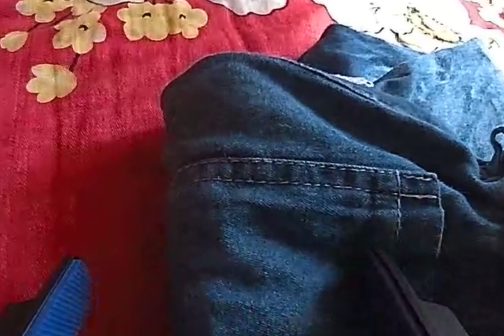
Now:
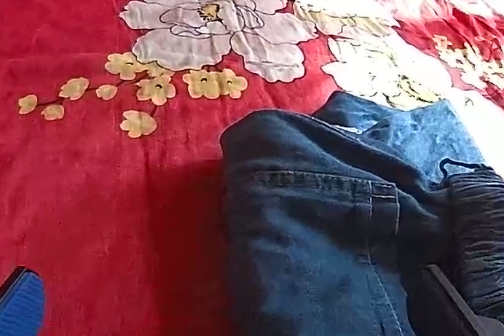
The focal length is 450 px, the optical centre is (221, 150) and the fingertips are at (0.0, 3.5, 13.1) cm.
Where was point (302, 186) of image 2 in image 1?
[287, 184]
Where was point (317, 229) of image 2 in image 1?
[313, 258]
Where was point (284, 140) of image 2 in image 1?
[256, 104]
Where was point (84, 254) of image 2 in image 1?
out of view
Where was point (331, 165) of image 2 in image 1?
[335, 144]
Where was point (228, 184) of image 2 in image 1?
[170, 175]
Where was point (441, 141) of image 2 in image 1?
[478, 96]
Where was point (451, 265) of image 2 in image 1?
out of view
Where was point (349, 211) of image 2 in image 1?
[364, 225]
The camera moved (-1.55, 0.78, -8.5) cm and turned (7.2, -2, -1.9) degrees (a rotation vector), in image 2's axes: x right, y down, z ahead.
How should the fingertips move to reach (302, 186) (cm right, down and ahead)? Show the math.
Same point in image 1: (287, 184)
Lens distortion: small
With the camera's turn undone = (287, 184) rotated by (-7.2, 2, 1.9) degrees = (302, 245)
Disparity in y = 245 - 186 = 59 px
Pixels from centre = 245 - 150 = 95 px
Depth = (focal length * move down - pixels from centre * move ahead) / disparity = (450 * 0.78 - 95 * (-8.5)) / 59 = (351 - (-807.5)) / 59 = 1158.5 / 59 = 19.6 cm
Right of the camera = (x - centre x) * depth / focal length = (302 - 221) * 19.6 / 450 = 3.5 cm
Down from the camera = (y - centre y) * depth / focal length = (186 - 150) * 19.6 / 450 = 1.6 cm
Offset = (right, down, depth) - fingertips = (3.5, 1.6, 19.6) - (0.0, 3.5, 13.1) = (3.5, -1.9, 6.5) cm
Between the fingers? no
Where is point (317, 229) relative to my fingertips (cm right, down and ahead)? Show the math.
Same point in image 1: (313, 258)
Lens distortion: small
With the camera's turn undone = (313, 258) rotated by (-7.2, 2, 1.9) degrees = (329, 325)
Disparity in y = 325 - 229 = 96 px
Pixels from centre = 325 - 150 = 175 px
Depth = (focal length * move down - pixels from centre * move ahead) / disparity = (450 * 0.78 - 175 * (-8.5)) / 96 = (351 - (-1487.5)) / 96 = 1838.5 / 96 = 19.2 cm
Right of the camera: about 4.2 cm
Down from the camera: about 3.5 cm
Offset = (right, down, depth) - fingertips = (4.2, 3.5, 19.2) - (0.0, 3.5, 13.1) = (4.2, 0.0, 6.1) cm
Between the fingers? no
